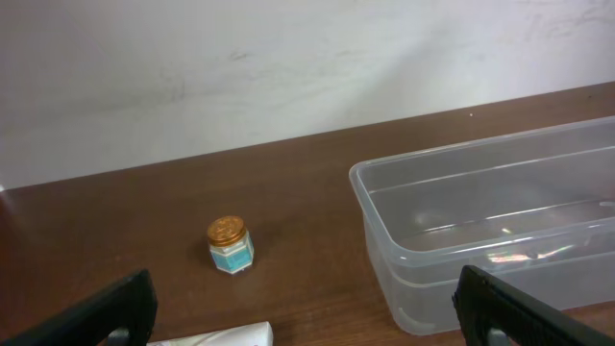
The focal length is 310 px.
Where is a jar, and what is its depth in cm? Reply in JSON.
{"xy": [232, 249], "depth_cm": 31.6}
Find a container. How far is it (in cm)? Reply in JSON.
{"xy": [496, 203], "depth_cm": 34.0}
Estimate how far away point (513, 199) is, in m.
0.340
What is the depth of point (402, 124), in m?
0.608
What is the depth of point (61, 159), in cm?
58.7
